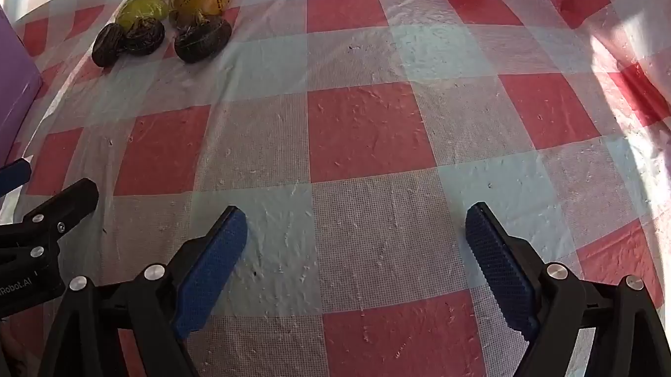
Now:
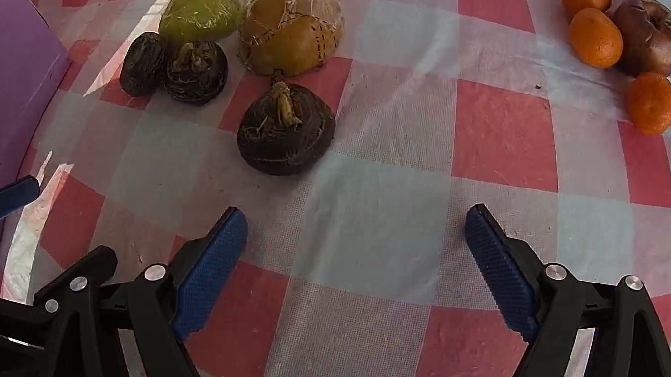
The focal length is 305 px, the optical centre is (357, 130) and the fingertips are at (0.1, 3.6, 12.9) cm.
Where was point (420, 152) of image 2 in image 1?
[285, 30]
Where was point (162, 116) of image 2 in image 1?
[124, 68]
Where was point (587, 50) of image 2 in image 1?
out of view
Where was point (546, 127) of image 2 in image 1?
[374, 3]
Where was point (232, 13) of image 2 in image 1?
[162, 7]
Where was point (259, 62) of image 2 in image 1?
[183, 19]
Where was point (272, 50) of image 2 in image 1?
[190, 10]
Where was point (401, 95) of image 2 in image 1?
[271, 12]
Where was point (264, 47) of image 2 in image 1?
[185, 8]
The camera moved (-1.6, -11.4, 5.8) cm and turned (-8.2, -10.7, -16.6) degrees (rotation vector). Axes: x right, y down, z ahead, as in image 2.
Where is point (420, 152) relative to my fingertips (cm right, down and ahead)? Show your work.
Match in image 1: (285, 30)
Lens distortion: small
Corrected for the turn = (285, 30) rotated by (8.2, 10.7, 16.6) degrees = (379, -28)
Shift in y = -28 − 152 = -180 px
Pixels from centre = -28 − 130 = -158 px
Depth = (focal length × move down − pixels from centre × move ahead) / shift = (305 × (-11.4) − (-158) × 5.8) / (-180) = (-3477 − (-916.4)) / (-180) = -2560.6 / (-180) = 14.2 cm
Right of the camera = (x − centre x) × depth / focal length = (420 − 357) × 14.2 / 305 = 2.9 cm
Down from the camera = (y − centre y) × depth / focal length = (152 − 130) × 14.2 / 305 = 1.0 cm
Offset = (right, down, depth) − fingertips = (2.9, 1.0, 14.2) − (0.1, 3.6, 12.9) = (2.8, -2.6, 1.3) cm
Between the fingers? no
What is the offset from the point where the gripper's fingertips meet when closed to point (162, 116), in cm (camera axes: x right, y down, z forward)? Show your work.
Match in image 1: (124, 68)
Lens distortion: too large to triangulate
Estimated depth ≈ 14.6 cm
Right of the camera ≈ -10.9 cm
Down from the camera ≈ -0.8 cm
Offset = (right, down, depth) − fingertips = (-10.9, -0.8, 14.6) − (0.1, 3.6, 12.9) = (-11.0, -4.4, 1.7) cm
Between the fingers? no
